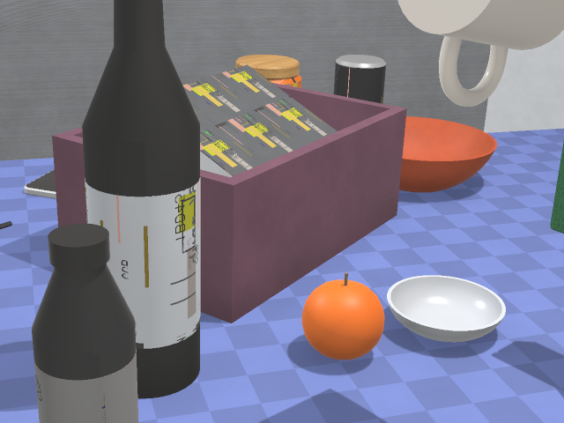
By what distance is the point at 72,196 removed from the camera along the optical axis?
0.75 m

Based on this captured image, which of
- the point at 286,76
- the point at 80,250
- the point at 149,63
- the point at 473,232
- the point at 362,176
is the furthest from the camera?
the point at 286,76

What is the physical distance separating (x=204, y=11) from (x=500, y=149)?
0.53 m

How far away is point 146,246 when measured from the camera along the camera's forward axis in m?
0.54

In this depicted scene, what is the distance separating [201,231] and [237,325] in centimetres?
8.2

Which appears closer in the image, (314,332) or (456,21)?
(456,21)

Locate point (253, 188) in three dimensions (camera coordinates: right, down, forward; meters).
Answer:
(-0.023, -0.018, 0.661)

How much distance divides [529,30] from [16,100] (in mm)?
1027

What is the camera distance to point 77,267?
41.1 cm

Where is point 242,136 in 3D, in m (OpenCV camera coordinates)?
(-0.036, -0.069, 0.764)

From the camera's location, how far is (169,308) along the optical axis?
1.841 feet

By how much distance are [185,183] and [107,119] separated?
0.209 feet

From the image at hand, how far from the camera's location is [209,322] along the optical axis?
0.68 m

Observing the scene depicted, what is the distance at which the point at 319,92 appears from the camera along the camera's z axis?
92.0 centimetres

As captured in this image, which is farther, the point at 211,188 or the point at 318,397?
the point at 211,188

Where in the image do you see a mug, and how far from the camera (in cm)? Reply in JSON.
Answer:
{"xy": [486, 28], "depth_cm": 43.8}

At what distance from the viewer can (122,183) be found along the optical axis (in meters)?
0.52

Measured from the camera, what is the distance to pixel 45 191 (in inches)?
36.36
